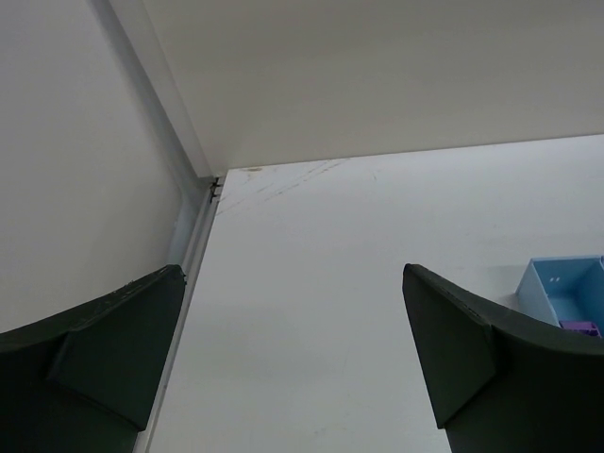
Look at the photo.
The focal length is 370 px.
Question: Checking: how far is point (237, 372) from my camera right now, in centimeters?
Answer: 47.3

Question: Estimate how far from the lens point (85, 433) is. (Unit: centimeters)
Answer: 8.6

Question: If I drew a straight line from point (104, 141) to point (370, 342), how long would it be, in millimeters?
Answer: 465

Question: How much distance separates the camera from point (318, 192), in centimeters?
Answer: 66.8

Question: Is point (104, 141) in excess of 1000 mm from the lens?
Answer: No.

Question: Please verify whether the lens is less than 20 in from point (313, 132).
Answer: No.

